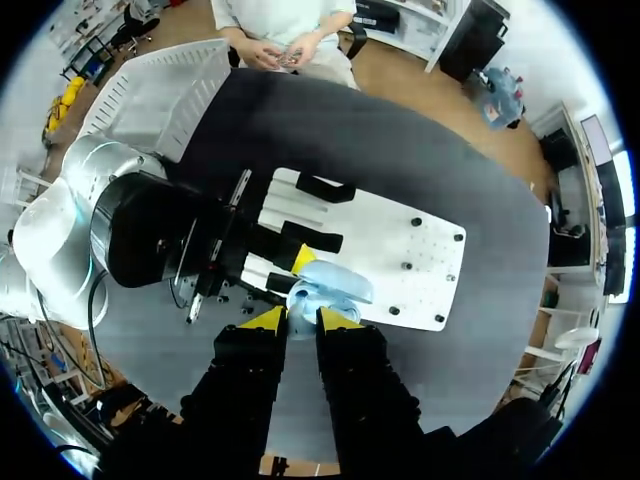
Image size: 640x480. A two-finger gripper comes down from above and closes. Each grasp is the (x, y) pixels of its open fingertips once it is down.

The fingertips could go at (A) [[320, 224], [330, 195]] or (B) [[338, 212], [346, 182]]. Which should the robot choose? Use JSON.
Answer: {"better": "B", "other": "finger_hits_object"}

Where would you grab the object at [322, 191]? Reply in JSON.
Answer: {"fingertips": [[319, 208], [328, 177]]}

